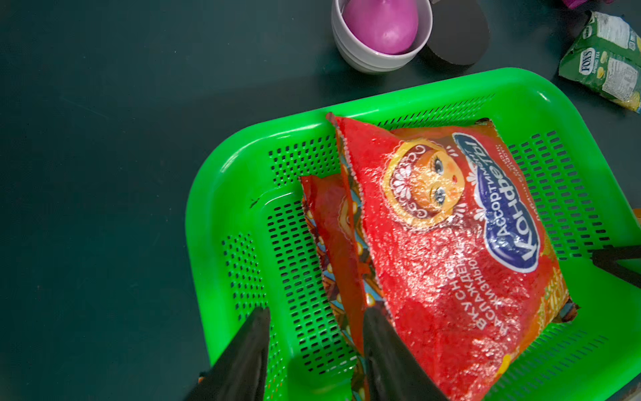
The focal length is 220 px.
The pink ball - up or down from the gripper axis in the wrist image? Up
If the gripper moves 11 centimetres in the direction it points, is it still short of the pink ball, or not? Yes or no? Yes
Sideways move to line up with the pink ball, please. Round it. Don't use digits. Right by seven centimetres
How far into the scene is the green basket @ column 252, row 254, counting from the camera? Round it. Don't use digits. Twenty-one centimetres
